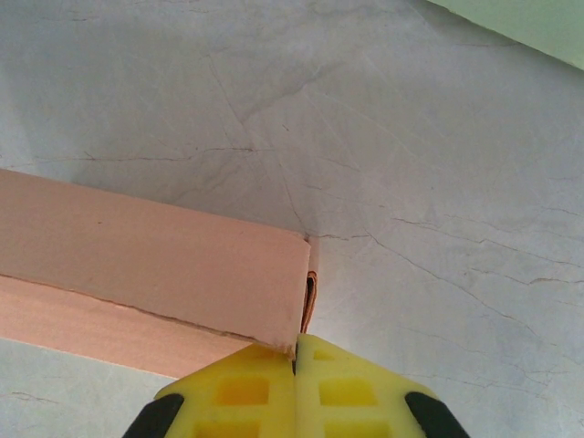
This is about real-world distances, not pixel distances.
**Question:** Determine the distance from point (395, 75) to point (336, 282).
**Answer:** 0.118 m

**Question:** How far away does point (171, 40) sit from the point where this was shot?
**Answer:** 0.202 m

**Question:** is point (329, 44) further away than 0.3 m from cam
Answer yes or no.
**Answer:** no

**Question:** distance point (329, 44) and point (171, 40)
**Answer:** 0.090 m

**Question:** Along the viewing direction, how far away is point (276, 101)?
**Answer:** 0.199 m

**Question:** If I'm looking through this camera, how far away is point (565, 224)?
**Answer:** 0.189 m

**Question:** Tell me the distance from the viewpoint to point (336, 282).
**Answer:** 0.205 m

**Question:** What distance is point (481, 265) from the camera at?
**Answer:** 0.196 m

